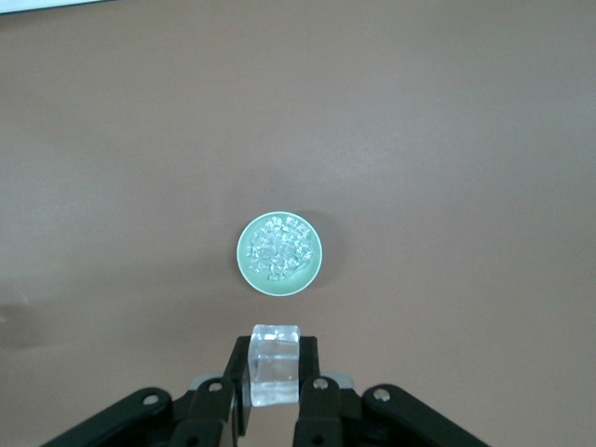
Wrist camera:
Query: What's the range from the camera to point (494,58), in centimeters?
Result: approx. 59.2 cm
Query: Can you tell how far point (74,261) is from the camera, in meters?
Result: approx. 0.623 m
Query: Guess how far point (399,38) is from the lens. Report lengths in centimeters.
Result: approx. 59.1 cm
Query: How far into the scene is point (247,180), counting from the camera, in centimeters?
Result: approx. 61.0 cm
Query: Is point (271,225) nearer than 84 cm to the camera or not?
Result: yes
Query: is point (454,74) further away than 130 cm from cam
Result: no
